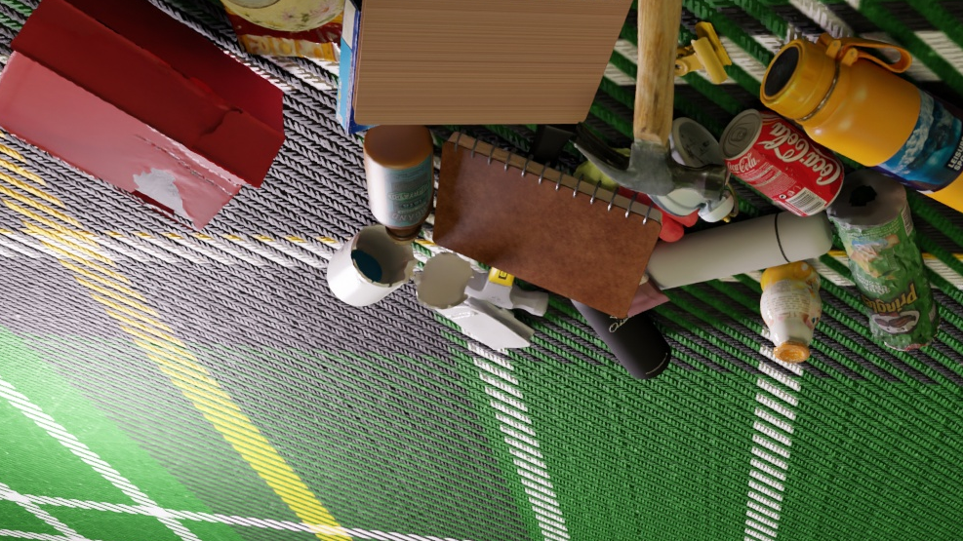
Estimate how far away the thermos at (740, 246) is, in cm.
93.1
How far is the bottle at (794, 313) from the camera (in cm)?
94.5
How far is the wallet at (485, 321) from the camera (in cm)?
113.7
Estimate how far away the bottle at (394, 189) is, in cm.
92.1
